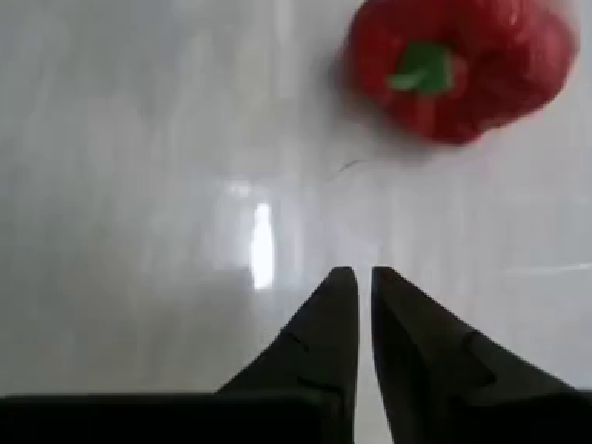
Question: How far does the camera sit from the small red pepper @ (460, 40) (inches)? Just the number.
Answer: 6.3

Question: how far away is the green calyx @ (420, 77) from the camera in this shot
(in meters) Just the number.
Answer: 0.172

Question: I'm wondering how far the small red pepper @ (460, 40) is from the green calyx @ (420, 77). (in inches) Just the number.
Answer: 0.7

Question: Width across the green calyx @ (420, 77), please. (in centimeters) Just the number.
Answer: 1.7

